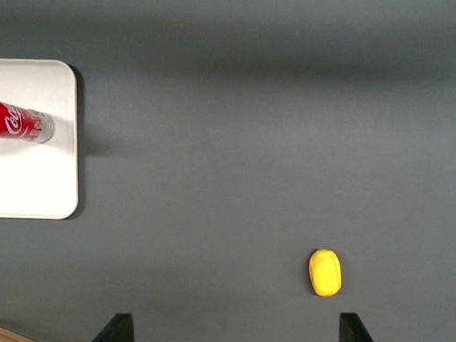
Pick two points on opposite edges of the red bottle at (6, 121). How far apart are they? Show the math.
Physical size ~ 4.7 cm
Endpoints: (4, 138), (9, 105)
Size in pixels = sqrt((9 - 4)**2 + (138 - 105)**2) = 33 px
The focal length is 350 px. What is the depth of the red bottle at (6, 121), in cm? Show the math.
Distance from the camera = focal length * physical size / size in pixels = 350 * 4.7 / 33 = 49.8 cm
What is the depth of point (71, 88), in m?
0.576
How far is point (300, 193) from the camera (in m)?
0.591
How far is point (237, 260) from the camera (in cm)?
60.2
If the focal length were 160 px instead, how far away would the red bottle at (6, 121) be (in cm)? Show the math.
Distance from the camera = focal length * physical size / size in pixels = 160 * 4.7 / 33 = 22.8 cm
